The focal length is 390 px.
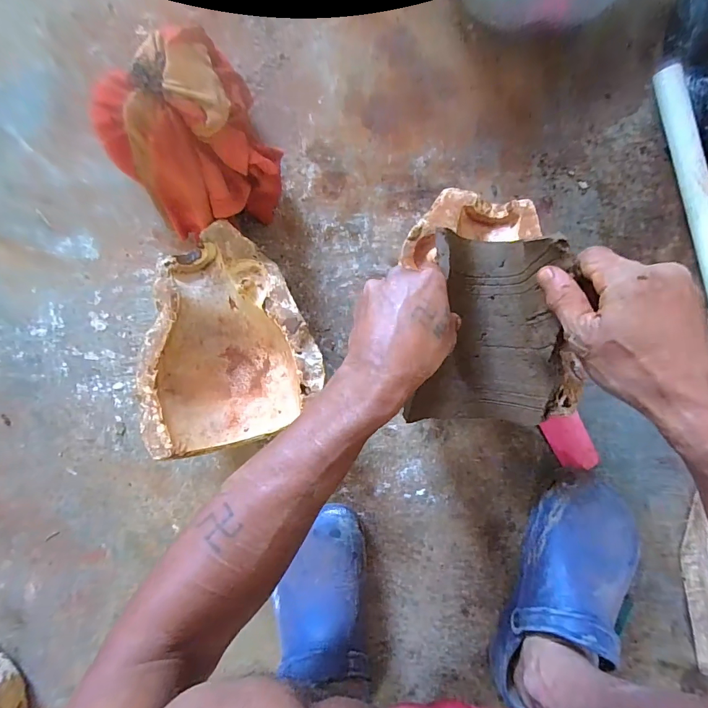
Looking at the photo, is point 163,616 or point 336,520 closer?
point 163,616

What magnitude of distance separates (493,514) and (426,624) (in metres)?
0.162

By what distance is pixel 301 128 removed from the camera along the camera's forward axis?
0.474 metres

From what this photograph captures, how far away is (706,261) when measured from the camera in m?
0.435

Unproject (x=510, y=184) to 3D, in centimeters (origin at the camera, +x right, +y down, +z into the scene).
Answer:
(18.4, -20.0, 46.3)

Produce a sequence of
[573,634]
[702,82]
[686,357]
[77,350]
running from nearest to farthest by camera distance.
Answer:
[686,357] < [573,634] < [702,82] < [77,350]

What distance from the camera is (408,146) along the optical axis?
46.9cm

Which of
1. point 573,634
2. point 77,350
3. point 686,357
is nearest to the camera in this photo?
point 686,357

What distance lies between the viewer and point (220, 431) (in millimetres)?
451

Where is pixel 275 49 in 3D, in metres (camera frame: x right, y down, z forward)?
(-0.095, -0.368, 0.475)

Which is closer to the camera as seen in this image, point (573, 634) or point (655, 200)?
point (573, 634)

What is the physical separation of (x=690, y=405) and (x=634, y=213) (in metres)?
0.311

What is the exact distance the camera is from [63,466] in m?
0.517

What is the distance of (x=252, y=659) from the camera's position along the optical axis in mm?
510

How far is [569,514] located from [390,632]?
26.6 centimetres

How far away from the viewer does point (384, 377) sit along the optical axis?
0.289 meters

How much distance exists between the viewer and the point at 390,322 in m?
0.303

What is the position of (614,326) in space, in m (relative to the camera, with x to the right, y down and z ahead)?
(0.172, -0.018, 0.260)

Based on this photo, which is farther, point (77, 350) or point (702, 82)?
point (77, 350)

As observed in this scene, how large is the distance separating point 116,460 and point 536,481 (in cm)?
53.2

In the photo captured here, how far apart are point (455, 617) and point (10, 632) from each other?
0.593 m

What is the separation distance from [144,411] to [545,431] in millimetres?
450

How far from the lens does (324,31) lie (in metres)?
0.470
